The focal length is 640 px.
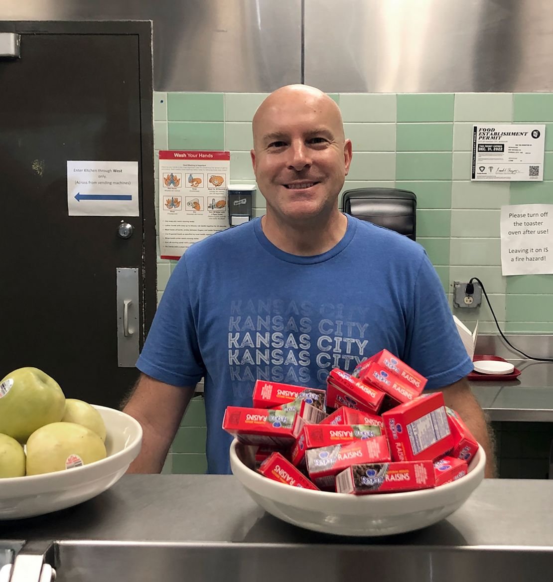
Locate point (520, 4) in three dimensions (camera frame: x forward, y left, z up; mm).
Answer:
(2652, -1004, 1180)

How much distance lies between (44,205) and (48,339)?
1.99ft

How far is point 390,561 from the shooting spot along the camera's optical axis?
71 cm

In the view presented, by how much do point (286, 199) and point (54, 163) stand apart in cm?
174

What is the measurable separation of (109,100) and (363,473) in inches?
98.9

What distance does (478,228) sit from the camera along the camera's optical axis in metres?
2.74

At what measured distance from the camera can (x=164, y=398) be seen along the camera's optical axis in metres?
1.50

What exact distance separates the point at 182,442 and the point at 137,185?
1.16 meters

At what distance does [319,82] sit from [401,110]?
1.20 ft

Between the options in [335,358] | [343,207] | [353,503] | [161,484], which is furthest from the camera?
[343,207]

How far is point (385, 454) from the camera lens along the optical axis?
2.25 feet

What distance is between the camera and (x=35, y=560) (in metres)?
0.70

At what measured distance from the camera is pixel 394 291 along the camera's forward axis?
1482 mm

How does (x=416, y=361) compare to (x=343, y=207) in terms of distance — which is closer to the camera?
(x=416, y=361)

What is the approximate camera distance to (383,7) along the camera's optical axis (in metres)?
2.67

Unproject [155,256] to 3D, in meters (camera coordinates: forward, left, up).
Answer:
(2.84, 0.53, 0.15)

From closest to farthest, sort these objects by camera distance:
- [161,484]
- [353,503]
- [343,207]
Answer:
[353,503] → [161,484] → [343,207]

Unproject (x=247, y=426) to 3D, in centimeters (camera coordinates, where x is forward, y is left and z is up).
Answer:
(74, 3, -16)

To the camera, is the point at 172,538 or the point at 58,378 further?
the point at 58,378

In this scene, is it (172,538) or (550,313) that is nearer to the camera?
(172,538)

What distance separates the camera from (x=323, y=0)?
2691 millimetres

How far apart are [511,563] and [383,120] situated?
224cm

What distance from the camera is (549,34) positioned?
2656 millimetres
